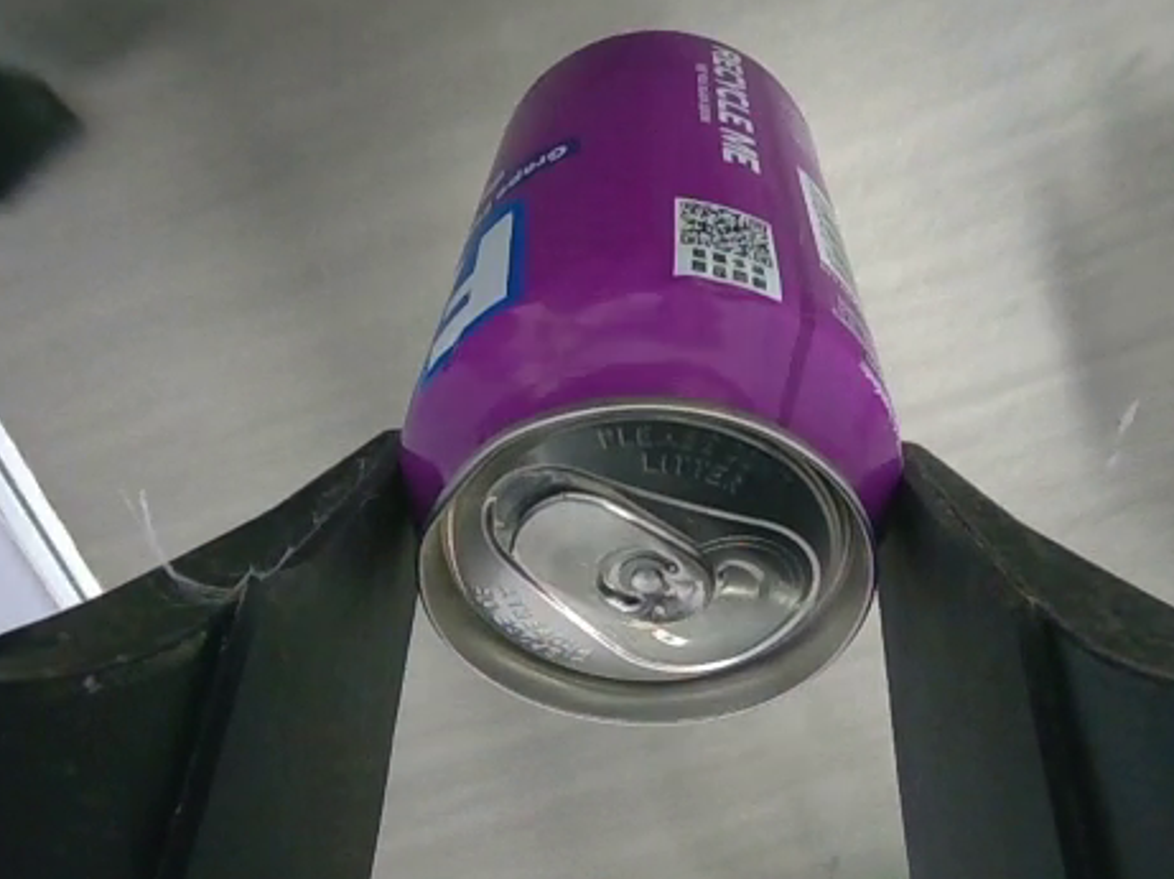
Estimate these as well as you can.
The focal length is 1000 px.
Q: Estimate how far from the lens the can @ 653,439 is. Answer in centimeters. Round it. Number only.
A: 11
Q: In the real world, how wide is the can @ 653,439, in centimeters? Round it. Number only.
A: 6
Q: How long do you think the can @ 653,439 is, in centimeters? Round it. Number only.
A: 10
